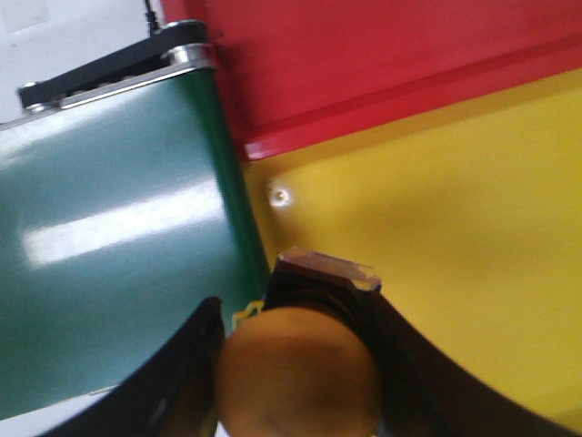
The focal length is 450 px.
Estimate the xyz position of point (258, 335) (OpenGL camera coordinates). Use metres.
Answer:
(-0.006, -0.027, -0.094)

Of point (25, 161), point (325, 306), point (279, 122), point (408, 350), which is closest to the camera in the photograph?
point (408, 350)

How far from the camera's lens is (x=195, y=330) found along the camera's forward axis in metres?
0.10

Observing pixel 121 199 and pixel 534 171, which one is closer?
pixel 121 199

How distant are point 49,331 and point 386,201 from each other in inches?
8.52

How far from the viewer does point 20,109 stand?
1.007 feet

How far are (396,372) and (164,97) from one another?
19.2 cm

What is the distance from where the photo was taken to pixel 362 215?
1.004ft

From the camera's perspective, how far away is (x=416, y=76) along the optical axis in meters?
0.30

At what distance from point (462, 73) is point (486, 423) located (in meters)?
0.26

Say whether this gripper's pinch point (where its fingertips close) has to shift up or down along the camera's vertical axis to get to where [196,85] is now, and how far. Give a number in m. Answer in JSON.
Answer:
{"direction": "up", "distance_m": 0.096}

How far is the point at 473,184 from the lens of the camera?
0.996 feet

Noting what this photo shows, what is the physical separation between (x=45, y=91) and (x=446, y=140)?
25.0cm

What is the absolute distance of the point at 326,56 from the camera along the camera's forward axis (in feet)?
0.98

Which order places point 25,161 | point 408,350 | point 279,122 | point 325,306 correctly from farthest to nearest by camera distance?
point 279,122 → point 25,161 → point 325,306 → point 408,350

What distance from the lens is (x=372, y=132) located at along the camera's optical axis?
29.6cm

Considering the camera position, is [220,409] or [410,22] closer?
[220,409]

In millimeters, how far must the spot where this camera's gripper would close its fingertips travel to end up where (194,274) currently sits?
134

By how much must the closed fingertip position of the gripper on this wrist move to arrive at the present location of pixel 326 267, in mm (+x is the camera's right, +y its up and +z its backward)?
(8, 15, -9)

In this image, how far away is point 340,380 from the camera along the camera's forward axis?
8.9 cm

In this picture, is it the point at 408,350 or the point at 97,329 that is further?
the point at 97,329

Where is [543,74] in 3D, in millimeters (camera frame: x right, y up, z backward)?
(152, 80, -269)

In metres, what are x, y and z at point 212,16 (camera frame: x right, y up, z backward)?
(-0.050, 0.127, -0.299)

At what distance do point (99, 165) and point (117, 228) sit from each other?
34 millimetres

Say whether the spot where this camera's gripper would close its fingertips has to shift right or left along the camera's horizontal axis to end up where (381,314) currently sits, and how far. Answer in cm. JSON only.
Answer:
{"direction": "right", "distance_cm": 1.8}

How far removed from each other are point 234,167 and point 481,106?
171 mm

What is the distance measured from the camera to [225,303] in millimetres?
240
